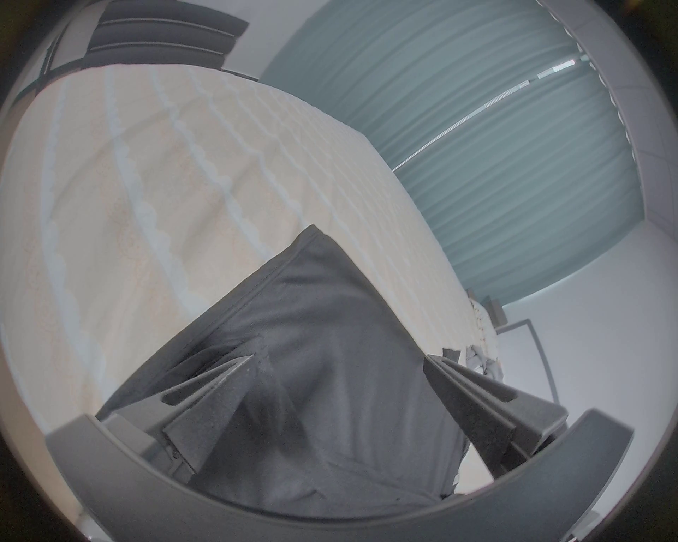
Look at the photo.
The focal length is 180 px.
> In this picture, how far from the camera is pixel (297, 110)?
15.9 inches.
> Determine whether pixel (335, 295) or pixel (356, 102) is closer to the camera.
Pixel (335, 295).
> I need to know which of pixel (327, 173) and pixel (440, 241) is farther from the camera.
Pixel (440, 241).
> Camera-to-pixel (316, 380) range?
5.3 inches.
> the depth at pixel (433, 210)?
53.1 inches.
